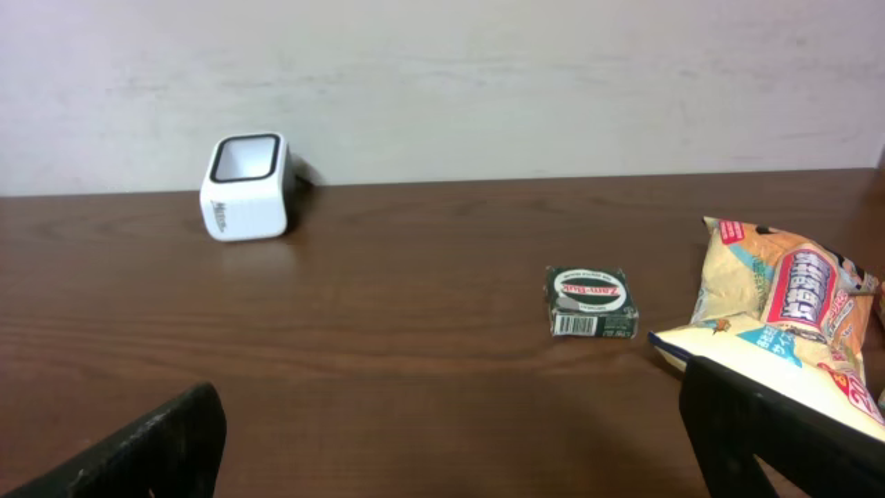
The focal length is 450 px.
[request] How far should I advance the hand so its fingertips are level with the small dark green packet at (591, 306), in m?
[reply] roughly 0.221 meters
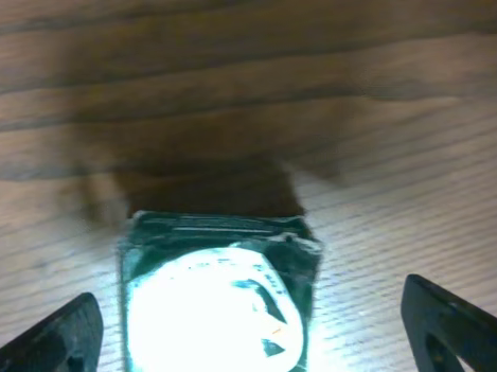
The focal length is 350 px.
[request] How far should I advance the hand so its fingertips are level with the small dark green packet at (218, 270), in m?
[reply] roughly 0.011 meters
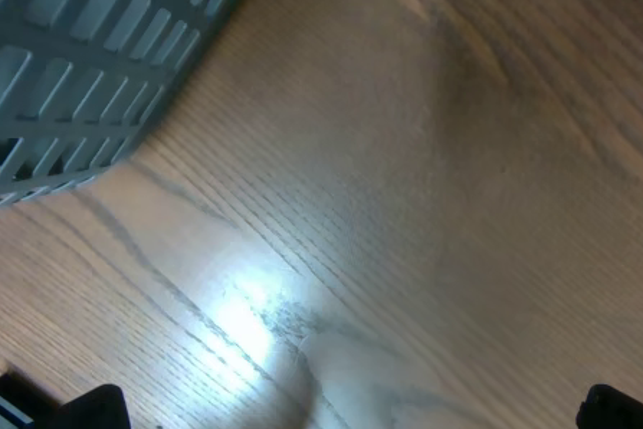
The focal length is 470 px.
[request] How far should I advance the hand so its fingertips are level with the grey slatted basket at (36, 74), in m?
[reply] roughly 0.106 meters
